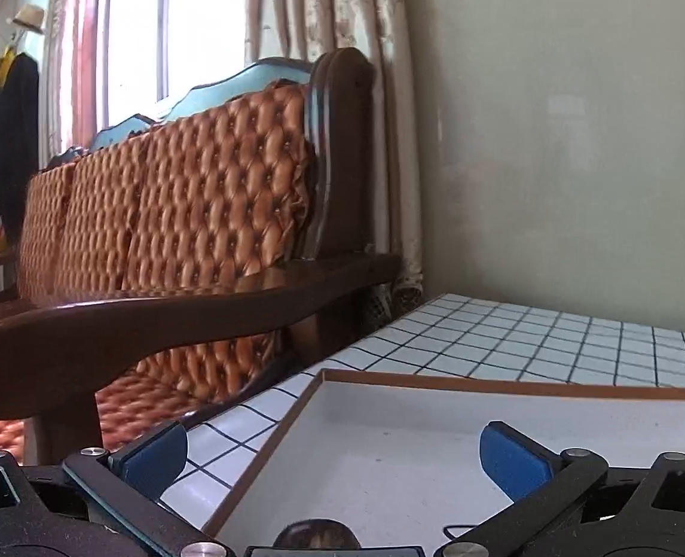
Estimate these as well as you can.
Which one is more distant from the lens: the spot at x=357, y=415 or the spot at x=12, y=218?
spot at x=12, y=218
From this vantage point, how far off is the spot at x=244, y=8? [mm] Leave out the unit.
787
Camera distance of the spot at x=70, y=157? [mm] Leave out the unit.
1317
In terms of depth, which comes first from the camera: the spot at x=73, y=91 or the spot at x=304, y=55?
spot at x=304, y=55
